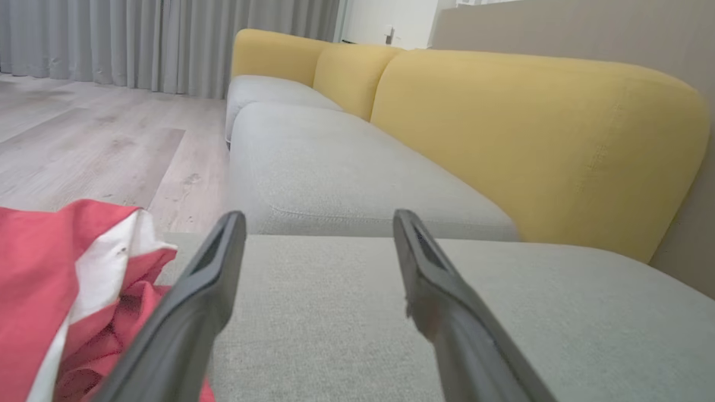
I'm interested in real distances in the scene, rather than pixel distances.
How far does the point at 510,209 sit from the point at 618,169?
216 millimetres

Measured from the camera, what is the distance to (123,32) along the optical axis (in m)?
2.89

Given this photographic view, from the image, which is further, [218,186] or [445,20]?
[445,20]

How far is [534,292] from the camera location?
0.43m

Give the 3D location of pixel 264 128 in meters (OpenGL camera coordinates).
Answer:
(-0.271, 0.212, -1.060)

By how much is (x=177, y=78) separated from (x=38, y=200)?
244.2 centimetres

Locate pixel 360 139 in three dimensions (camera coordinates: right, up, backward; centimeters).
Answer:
(0.7, 17.3, -105.6)

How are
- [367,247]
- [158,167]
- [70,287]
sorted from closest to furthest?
[70,287] → [367,247] → [158,167]

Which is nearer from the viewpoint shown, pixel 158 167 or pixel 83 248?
pixel 83 248

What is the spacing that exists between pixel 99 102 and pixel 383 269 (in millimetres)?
2771

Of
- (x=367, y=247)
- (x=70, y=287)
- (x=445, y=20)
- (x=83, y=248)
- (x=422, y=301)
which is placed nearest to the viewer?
(x=422, y=301)

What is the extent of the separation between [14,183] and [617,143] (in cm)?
168.6

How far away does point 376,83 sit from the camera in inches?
66.63

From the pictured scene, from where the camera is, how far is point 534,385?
6.6cm

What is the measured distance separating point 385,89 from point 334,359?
1.46 m

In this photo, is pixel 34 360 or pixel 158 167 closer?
pixel 34 360

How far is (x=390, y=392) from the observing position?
0.26 metres

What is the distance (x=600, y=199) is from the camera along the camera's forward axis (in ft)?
2.47

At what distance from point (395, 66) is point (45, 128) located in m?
1.74

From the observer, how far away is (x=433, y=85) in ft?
4.08

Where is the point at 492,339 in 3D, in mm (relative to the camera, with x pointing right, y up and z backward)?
(25, -26, -73)

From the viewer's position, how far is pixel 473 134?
102.8cm

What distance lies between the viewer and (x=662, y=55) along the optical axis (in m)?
0.91
